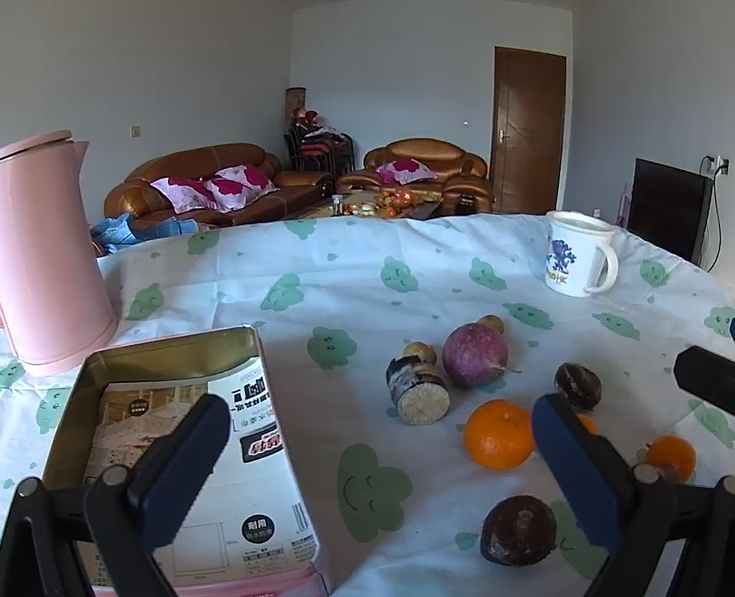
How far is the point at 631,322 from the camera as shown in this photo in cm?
35.8

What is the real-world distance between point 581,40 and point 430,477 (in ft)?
14.533

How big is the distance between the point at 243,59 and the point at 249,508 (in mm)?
4262

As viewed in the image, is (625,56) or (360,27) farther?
(360,27)

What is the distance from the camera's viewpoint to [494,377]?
25.8 centimetres

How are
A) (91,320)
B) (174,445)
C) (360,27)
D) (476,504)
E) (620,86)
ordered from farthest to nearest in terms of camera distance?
1. (360,27)
2. (620,86)
3. (91,320)
4. (476,504)
5. (174,445)

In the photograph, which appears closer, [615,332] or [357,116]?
[615,332]

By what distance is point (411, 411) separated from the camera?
0.779 ft

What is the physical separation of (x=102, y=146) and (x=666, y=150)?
148.58 inches

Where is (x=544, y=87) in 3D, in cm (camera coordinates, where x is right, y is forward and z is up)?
(205.6, 336.2, 246.5)

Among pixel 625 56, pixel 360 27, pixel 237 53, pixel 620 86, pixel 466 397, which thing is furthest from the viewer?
pixel 360 27

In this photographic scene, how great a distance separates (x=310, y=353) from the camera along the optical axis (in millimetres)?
319

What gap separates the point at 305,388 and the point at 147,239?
1.365m

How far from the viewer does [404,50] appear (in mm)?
3609

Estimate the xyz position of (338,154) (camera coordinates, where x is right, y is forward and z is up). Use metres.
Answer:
(-0.339, 3.976, 1.664)

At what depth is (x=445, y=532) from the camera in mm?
164

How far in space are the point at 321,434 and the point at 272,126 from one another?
4.484 m

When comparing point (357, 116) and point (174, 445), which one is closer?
point (174, 445)

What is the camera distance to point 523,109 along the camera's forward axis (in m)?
3.557

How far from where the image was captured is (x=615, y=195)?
2.407m

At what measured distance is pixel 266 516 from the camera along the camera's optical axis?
6.74 inches

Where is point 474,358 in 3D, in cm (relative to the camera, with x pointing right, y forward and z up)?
(7.8, 25.6, -4.4)

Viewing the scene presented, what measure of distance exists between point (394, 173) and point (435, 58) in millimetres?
1690
